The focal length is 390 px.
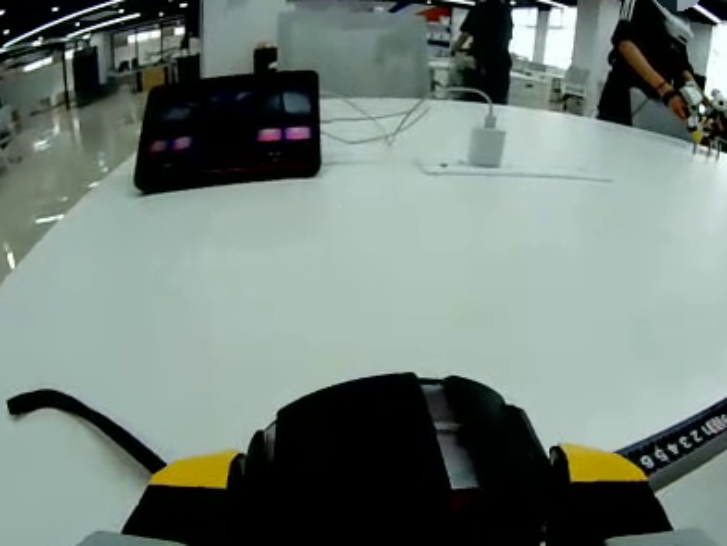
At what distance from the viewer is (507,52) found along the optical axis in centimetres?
237.5

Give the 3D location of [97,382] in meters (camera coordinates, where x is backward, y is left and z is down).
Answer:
(-0.186, 0.159, 0.062)

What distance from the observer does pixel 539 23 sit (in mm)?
4951

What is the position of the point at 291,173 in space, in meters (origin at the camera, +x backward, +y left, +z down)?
(-0.442, 0.086, -0.116)

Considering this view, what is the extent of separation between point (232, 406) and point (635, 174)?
0.701 meters

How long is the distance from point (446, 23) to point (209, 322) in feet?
20.585

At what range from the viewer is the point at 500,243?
32.3 cm

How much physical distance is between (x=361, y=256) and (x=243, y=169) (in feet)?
0.721

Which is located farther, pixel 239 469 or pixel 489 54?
pixel 489 54

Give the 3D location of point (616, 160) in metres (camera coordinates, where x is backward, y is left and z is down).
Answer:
(-0.634, -0.495, -0.228)

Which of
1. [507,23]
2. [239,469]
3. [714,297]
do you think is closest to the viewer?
[239,469]

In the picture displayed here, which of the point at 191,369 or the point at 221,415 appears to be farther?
the point at 191,369

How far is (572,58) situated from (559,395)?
6604mm

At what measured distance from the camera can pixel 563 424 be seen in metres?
0.168

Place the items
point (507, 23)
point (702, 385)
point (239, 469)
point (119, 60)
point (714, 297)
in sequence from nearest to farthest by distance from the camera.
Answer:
point (239, 469)
point (702, 385)
point (714, 297)
point (507, 23)
point (119, 60)

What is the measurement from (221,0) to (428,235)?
4.975 meters

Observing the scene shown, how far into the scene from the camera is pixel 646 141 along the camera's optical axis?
894mm

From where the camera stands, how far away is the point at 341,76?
1.004 metres

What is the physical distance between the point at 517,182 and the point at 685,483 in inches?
16.13

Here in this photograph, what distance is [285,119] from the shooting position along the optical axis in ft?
1.461

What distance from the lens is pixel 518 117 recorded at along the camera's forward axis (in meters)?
0.909

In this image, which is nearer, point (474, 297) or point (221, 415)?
point (221, 415)

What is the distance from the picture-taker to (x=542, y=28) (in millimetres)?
4960
